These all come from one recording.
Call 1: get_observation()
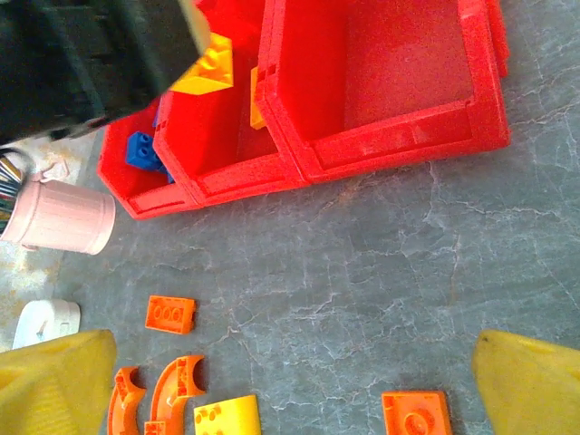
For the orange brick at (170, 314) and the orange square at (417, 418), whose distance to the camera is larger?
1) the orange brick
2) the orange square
1
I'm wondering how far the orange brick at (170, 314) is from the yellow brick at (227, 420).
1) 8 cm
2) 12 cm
2
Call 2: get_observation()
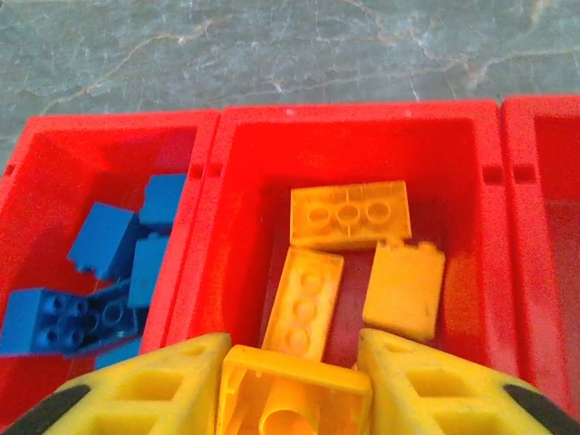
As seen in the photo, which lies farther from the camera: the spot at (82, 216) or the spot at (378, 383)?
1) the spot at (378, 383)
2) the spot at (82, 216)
2
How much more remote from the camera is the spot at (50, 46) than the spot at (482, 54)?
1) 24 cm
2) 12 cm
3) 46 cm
2
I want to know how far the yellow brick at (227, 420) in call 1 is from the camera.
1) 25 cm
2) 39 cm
1
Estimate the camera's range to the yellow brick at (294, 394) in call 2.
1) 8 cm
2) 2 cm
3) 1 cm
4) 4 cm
1
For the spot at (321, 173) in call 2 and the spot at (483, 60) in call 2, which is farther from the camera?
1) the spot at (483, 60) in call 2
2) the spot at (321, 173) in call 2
1
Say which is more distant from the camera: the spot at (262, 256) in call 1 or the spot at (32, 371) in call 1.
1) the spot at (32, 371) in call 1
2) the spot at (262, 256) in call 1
2
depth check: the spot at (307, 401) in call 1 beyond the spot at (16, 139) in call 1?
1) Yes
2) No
1
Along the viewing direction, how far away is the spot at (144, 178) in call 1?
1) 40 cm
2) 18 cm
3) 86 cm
1
